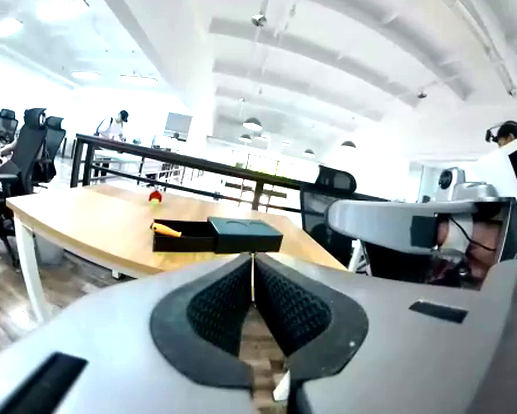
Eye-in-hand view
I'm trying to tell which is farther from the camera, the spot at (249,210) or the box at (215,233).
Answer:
The spot at (249,210) is further.
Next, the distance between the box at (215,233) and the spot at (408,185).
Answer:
About 623 centimeters, straight-line.
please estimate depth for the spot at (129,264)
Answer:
The spot at (129,264) sits about 38 centimeters away.
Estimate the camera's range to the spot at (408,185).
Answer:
I'd say 456 centimeters.
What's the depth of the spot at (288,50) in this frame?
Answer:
About 277 centimeters from the camera.
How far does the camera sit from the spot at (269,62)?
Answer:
Approximately 341 centimeters.
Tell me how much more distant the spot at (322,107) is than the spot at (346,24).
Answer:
About 293 centimeters further away.
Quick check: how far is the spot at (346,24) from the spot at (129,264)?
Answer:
Estimated: 396 centimeters.
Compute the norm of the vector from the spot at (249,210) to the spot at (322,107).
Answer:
Estimated: 514 centimeters.
